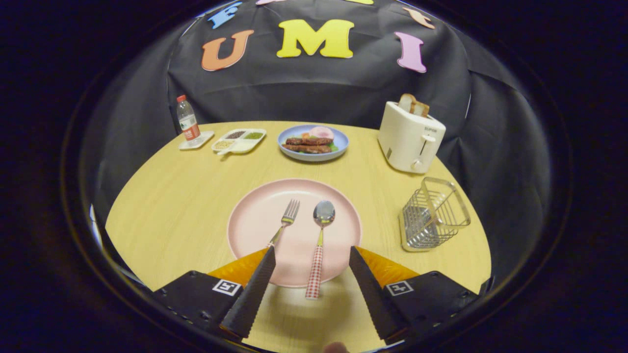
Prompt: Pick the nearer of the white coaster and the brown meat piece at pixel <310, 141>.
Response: brown meat piece

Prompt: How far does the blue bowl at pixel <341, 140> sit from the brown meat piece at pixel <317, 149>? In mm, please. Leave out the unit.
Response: 129

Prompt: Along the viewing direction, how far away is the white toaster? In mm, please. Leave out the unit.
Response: 315

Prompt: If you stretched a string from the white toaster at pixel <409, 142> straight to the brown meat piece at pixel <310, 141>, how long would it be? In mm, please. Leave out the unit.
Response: 247

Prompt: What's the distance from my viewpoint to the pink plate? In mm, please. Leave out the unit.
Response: 234

